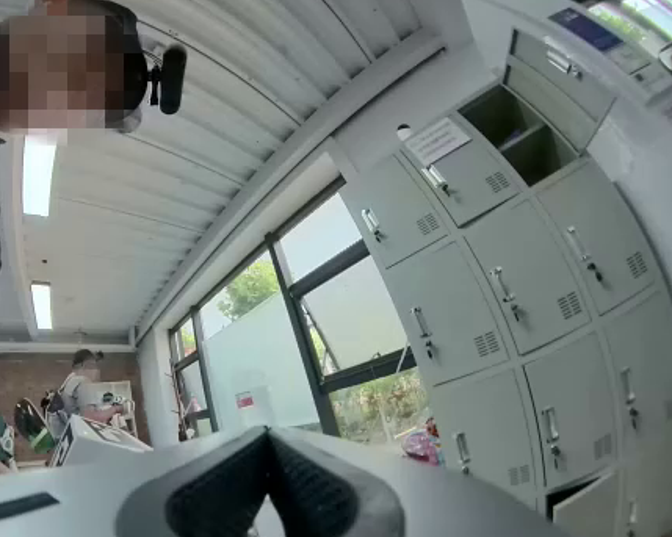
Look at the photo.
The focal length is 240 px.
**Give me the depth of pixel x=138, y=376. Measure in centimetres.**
Approximately 297.3 cm.

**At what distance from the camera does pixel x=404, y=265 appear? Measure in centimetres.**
It's about 95.0 cm away.

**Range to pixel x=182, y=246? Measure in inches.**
Depth: 95.1 in.

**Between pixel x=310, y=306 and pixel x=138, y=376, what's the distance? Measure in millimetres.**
Somewhere around 3692 mm.

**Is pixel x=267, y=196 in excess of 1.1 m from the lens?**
yes

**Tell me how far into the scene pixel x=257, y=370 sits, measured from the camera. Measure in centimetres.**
About 221.3 cm from the camera.

